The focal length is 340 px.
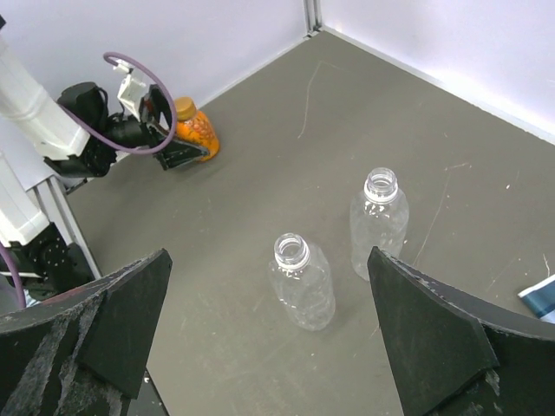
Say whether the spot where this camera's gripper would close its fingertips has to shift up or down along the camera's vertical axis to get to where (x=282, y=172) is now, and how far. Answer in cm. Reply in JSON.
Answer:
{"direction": "up", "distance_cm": 9.0}

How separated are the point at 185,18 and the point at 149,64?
0.12m

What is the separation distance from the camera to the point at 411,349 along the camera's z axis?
0.10 metres

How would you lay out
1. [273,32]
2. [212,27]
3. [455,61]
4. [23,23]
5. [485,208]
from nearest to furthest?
[485,208], [23,23], [455,61], [212,27], [273,32]

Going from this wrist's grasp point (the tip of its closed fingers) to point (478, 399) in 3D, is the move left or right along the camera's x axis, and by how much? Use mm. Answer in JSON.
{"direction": "right", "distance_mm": 47}

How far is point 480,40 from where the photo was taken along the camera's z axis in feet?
1.89

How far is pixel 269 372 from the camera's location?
44.2cm

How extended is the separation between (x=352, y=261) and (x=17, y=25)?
2.126 feet

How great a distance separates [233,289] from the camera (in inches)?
20.20

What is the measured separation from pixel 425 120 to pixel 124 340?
25.30 inches

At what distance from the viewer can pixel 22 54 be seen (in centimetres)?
56.9

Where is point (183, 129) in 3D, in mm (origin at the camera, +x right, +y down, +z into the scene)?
(-163, -142, 590)

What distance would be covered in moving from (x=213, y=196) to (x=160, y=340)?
0.25 metres

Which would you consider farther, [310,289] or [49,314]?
[310,289]

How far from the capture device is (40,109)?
0.45 m

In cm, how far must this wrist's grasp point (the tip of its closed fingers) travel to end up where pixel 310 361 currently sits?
34.3

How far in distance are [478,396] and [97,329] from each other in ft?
0.30

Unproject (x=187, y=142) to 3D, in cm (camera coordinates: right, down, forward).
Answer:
(-15.6, -11.9, 59.1)

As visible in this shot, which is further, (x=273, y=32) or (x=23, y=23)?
(x=273, y=32)

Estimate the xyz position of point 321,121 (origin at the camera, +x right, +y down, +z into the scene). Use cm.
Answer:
(8.6, -17.5, 66.6)

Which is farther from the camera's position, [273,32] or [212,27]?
[273,32]

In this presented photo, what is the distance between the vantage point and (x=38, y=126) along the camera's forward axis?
46.2 cm

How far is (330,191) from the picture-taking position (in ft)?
1.88

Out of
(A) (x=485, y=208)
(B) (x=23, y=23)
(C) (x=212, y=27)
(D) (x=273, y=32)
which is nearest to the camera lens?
(A) (x=485, y=208)

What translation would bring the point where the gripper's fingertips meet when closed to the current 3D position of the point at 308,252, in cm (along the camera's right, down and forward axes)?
(3.2, 1.8, 16.2)

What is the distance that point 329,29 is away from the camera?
0.85 m

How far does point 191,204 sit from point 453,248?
43.4 cm
